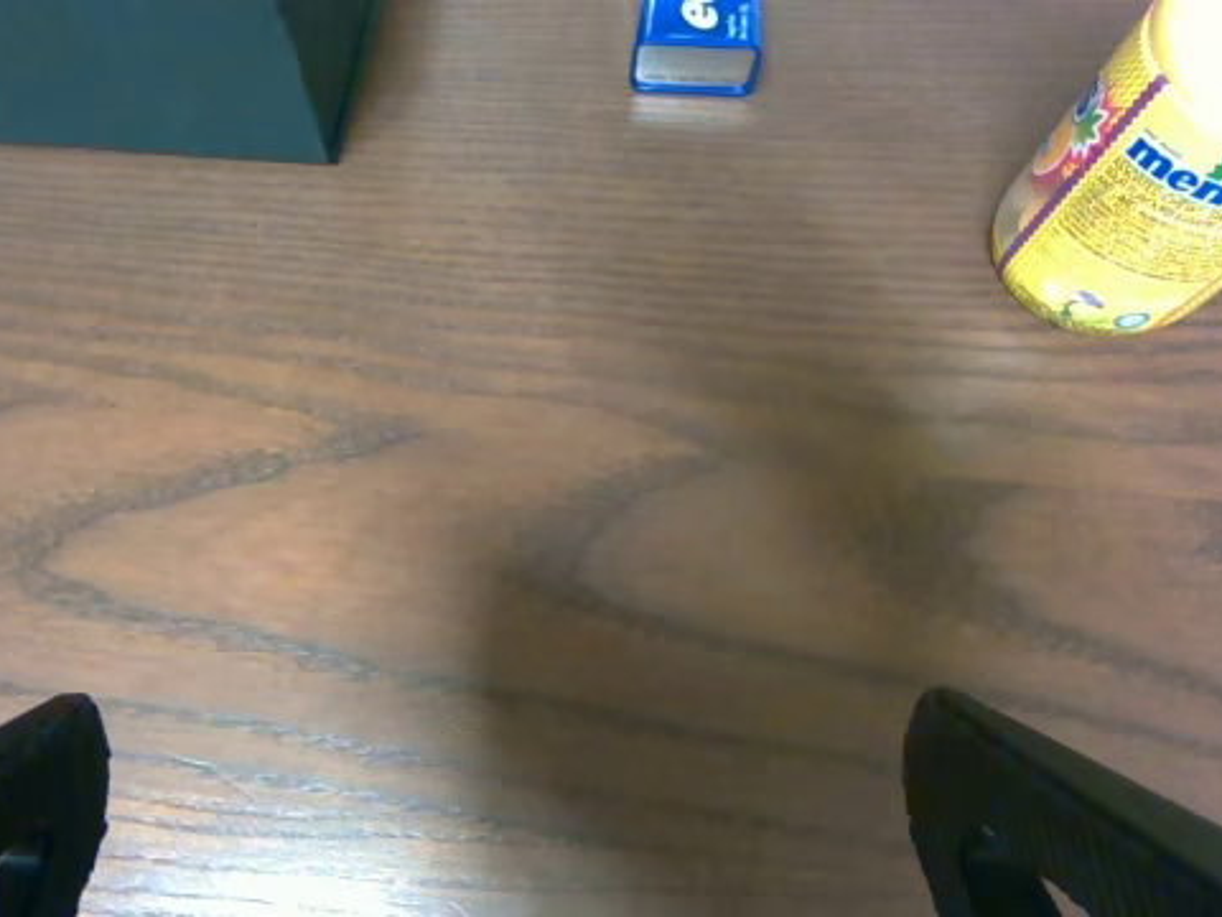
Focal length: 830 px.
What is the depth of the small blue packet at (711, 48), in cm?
24.8
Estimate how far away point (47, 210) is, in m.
0.26
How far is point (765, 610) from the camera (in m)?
0.20
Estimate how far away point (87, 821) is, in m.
0.09
